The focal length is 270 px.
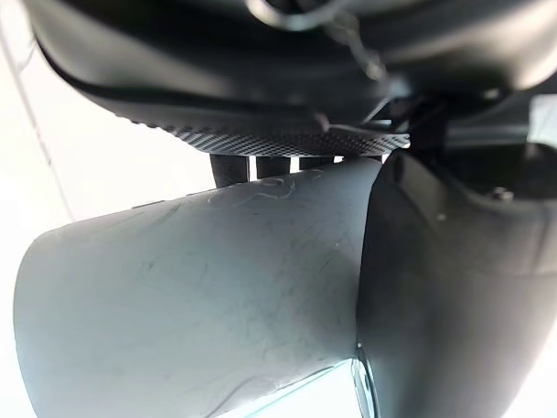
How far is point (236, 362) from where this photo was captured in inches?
2.94

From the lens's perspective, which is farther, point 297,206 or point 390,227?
point 297,206

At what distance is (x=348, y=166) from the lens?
9.2 centimetres

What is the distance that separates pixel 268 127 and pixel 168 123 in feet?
0.075

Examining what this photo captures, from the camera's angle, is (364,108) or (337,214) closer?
(364,108)

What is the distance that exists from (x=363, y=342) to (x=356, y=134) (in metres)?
0.058

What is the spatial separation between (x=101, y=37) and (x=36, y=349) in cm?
7.0

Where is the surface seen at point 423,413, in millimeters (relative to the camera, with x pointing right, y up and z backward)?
(33, -46, -58)

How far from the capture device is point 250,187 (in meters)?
0.088

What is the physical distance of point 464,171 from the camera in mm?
48

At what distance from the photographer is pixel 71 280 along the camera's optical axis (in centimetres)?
7.2

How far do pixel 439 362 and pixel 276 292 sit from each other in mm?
43

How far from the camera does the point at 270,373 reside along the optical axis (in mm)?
78

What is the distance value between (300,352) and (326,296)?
0.059 ft

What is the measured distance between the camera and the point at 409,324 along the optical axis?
0.058 meters

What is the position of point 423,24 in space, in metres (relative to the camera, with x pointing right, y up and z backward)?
(0.023, 0.029, -0.043)

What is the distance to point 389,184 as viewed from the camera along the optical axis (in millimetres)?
61

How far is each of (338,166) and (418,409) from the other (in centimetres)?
7.0

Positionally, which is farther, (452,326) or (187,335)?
(187,335)

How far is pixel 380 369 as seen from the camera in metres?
0.067

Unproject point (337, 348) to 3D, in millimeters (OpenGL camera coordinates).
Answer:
(18, -42, -79)
